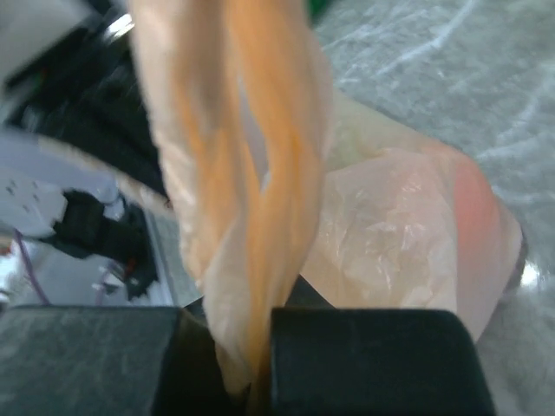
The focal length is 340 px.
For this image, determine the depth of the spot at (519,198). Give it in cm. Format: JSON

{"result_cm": 24.9}

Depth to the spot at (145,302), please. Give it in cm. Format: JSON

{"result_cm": 51.2}

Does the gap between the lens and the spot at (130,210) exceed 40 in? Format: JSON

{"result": false}

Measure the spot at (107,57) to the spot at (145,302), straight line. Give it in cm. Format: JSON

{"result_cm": 44.2}

